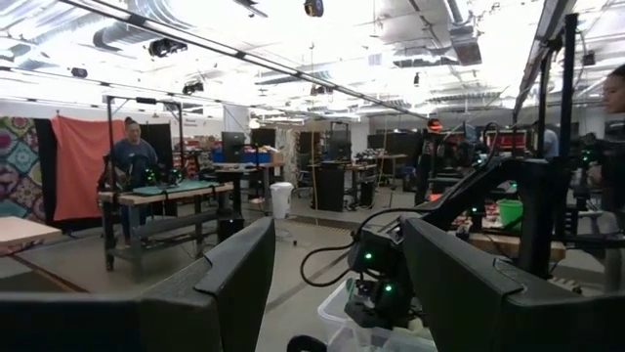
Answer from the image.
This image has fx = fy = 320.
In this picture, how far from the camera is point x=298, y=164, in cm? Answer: Maybe 646.0 centimeters.
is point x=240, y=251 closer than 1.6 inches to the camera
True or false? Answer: False.
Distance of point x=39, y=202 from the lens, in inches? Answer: 174.4 inches from the camera.
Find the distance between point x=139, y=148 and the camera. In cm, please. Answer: Point x=139, y=148 sits about 360.2 centimeters away.
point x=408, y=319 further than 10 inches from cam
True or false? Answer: True.
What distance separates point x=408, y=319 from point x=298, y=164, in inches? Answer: Somewhere around 234.6 inches.
